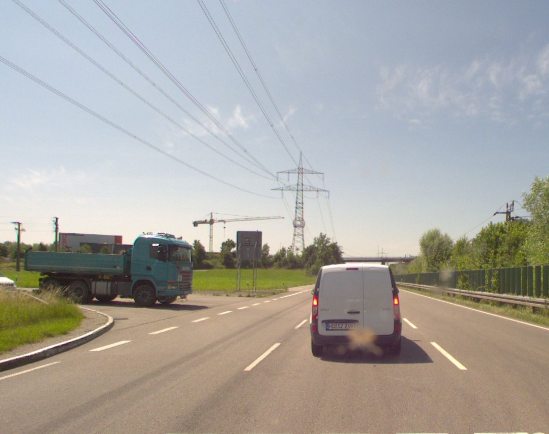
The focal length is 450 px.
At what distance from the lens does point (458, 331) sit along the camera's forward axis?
11343mm

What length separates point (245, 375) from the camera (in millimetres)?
6944

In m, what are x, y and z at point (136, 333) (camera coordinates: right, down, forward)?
(-3.66, 3.22, 12.90)

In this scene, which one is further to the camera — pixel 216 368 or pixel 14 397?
pixel 216 368

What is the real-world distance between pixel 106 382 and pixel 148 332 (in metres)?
6.74

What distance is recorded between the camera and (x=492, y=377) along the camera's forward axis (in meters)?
6.02

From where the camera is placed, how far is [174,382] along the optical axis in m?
6.54

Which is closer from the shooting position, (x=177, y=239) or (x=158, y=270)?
(x=158, y=270)

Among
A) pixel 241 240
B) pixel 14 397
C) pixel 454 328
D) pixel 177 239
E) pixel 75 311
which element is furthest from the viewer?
pixel 241 240

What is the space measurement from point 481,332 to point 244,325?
288 inches

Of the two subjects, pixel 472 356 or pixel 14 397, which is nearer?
pixel 14 397

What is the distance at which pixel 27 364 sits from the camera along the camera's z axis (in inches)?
350

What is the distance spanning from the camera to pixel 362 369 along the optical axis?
714 cm

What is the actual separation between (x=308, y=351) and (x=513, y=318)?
31.2 feet

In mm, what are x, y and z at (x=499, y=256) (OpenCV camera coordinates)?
(14438, 2415, 26767)

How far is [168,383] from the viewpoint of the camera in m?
6.60

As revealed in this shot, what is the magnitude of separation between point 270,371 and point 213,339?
4.40m

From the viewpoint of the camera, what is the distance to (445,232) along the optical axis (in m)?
54.3

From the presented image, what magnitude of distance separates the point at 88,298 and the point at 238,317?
30.8 feet

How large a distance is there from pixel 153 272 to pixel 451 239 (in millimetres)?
41556

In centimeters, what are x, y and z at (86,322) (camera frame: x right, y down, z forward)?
(-589, 343, 1549)

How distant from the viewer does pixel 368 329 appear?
7.96 m

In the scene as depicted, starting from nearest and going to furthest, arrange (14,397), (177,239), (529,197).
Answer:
(14,397)
(529,197)
(177,239)
